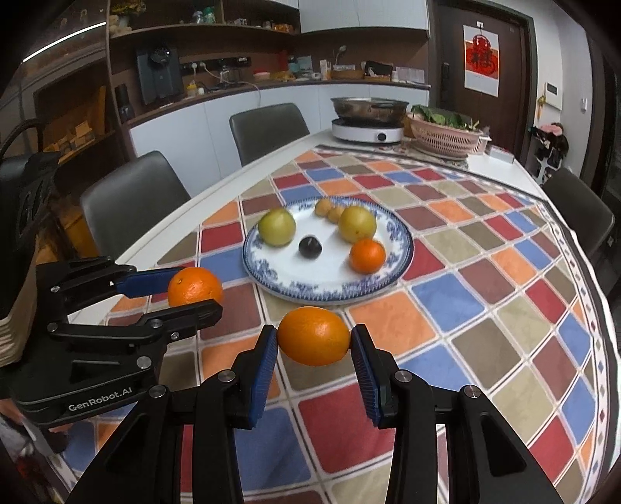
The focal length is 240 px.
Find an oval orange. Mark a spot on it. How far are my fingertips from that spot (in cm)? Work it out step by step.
Where the fingertips would meet: pixel (316, 332), depth ≈ 12.9 cm
Oval orange: pixel (313, 335), depth ≈ 11.1 cm
Forward = object depth − fingertip depth = 11.1 − 12.9 = -1.8 cm
Right of the fingertips ≈ -0.1 cm
Down from the fingertips ≈ -0.4 cm
Straight-line distance = √(forward² + right² + down²) = √((-1.8)² + (-0.1)² + (-0.4)²) = 1.8 cm
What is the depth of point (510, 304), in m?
0.213
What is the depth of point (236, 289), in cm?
26.6
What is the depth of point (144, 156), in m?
0.625
